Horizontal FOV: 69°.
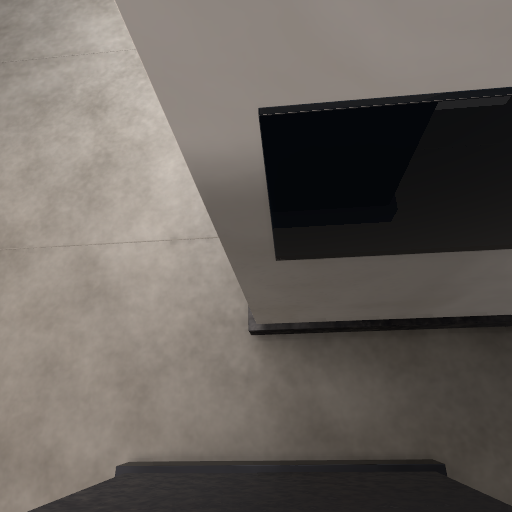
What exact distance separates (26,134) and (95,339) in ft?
5.88

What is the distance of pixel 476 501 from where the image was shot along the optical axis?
3.748 feet

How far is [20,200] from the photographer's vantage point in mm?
2642

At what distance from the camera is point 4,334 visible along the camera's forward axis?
2270 millimetres

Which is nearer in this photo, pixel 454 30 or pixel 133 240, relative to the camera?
pixel 454 30

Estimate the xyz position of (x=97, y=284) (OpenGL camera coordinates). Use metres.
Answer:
(-1.002, -0.180, -2.339)

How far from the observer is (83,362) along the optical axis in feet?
7.08

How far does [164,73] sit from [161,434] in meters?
1.94

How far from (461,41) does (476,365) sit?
194.6 centimetres

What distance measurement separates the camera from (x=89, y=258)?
2.41 m

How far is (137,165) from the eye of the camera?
8.736 ft

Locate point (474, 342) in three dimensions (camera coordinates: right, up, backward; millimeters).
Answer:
(1183, -468, -2002)

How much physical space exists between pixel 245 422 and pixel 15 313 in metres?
1.58

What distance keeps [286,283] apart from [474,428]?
1.34 metres

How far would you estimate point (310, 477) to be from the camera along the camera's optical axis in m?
1.58

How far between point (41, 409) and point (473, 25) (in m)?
2.48

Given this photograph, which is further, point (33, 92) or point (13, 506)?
point (33, 92)

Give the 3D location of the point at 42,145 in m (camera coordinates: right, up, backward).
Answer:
(-1.627, 0.842, -2.818)

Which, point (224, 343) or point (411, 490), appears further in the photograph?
point (224, 343)

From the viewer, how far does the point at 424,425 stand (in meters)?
1.88

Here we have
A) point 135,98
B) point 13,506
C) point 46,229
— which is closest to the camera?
point 13,506

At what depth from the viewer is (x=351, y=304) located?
1.66 meters

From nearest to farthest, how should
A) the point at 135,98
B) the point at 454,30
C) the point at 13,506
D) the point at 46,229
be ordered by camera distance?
1. the point at 454,30
2. the point at 13,506
3. the point at 46,229
4. the point at 135,98
